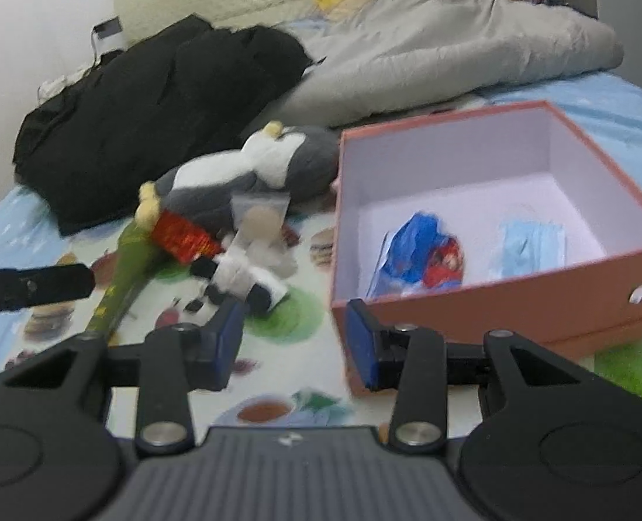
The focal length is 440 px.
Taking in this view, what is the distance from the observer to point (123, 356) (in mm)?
87

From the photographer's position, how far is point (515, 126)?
551 millimetres

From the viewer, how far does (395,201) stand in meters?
0.63

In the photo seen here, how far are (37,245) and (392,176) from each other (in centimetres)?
71.1

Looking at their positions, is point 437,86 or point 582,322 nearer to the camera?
point 582,322

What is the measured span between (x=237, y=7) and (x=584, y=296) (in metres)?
2.02

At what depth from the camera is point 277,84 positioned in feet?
2.41

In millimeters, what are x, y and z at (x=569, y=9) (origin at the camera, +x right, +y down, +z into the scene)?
(706, -658, 903)

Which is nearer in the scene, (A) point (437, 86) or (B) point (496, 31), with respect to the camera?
(A) point (437, 86)

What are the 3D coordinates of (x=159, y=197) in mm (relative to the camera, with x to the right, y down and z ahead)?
(-252, -96, 643)

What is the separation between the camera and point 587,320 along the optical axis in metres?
0.32

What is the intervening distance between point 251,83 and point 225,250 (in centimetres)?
32.5

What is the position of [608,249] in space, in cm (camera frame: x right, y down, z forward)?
(33.1, -0.1, 42.1)

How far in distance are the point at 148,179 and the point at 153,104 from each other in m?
0.15

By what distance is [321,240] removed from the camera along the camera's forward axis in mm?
598

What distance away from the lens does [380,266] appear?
1.633 ft

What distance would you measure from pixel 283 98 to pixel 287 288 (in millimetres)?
405

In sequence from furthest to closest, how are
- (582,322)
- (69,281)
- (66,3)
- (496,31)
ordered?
(66,3)
(496,31)
(582,322)
(69,281)

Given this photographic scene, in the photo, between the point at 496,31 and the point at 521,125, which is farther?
the point at 496,31

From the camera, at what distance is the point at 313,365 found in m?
0.43

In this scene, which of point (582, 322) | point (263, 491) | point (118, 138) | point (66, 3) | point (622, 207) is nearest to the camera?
point (263, 491)

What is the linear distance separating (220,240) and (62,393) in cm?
55.0

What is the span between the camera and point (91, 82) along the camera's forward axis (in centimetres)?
81.8
